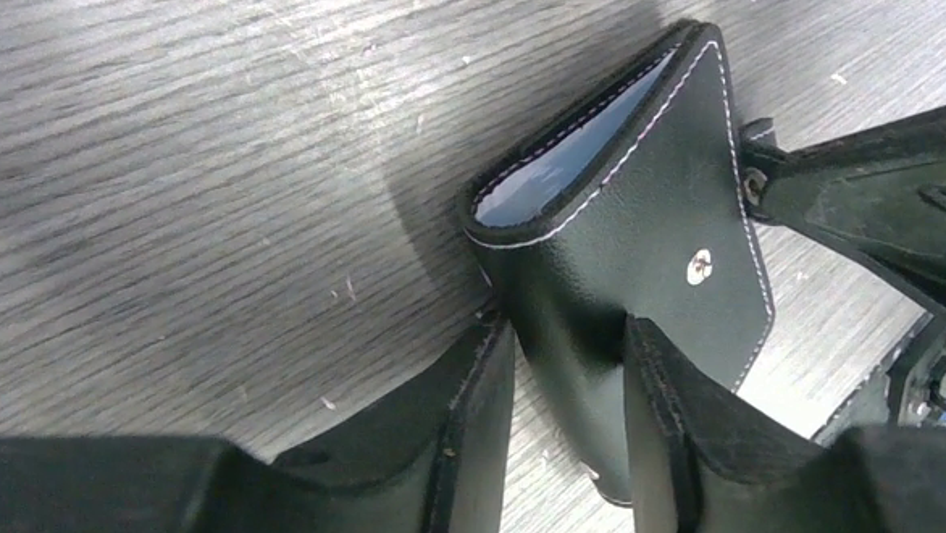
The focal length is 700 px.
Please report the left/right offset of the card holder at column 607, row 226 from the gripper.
right 0.9 cm

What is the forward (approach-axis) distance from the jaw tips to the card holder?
0.7 cm

